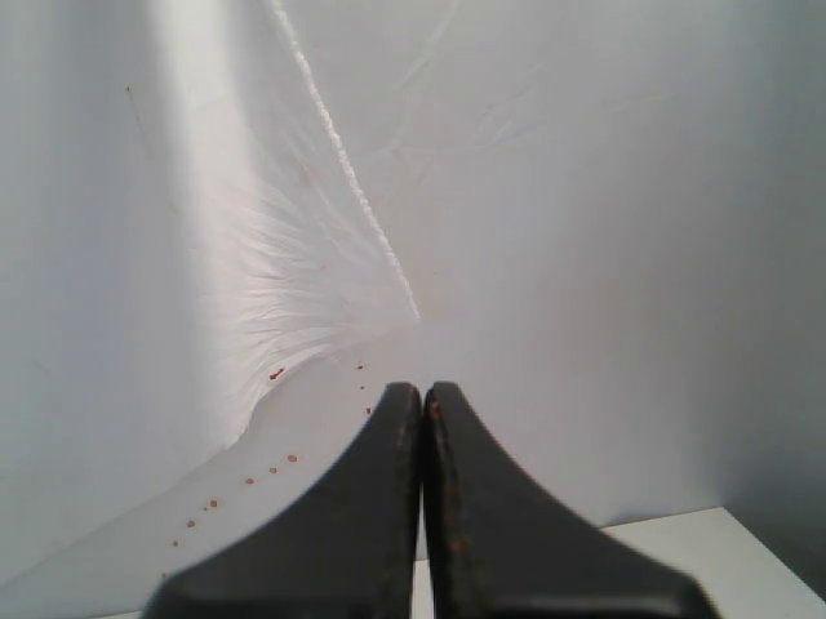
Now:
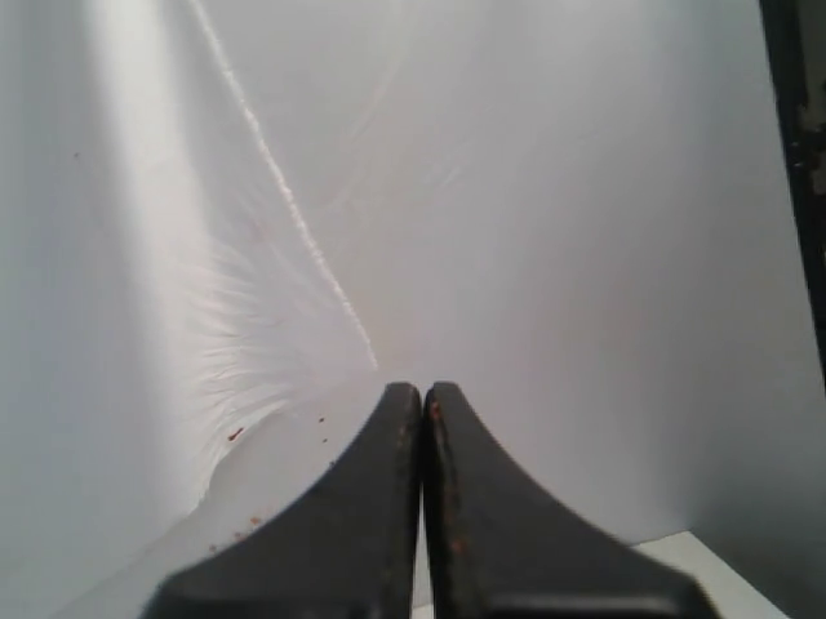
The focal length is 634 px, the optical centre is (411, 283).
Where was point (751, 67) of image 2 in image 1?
out of view
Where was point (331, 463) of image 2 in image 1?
[367, 410]
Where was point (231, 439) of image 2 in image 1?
[272, 378]
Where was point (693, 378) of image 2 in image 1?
[743, 351]
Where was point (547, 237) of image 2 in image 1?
[601, 197]
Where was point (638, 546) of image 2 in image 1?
[667, 520]
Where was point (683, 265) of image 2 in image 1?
[743, 233]
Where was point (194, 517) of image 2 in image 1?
[233, 451]
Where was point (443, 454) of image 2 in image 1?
on the gripper
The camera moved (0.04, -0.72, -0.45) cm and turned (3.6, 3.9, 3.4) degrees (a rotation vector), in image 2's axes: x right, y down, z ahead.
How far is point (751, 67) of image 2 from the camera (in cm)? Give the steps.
In image 1: out of view, so can't triangulate
Depth ~ 57.2 cm
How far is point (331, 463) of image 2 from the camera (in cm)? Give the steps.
In image 1: (367, 410)
Lens distortion: small
Corrected for the turn = (367, 410) rotated by (-3.6, -3.9, -3.4) degrees = (331, 457)
Parallax in y = 457 - 463 = -6 px, too small to triangulate
Depth ~ 58.9 cm
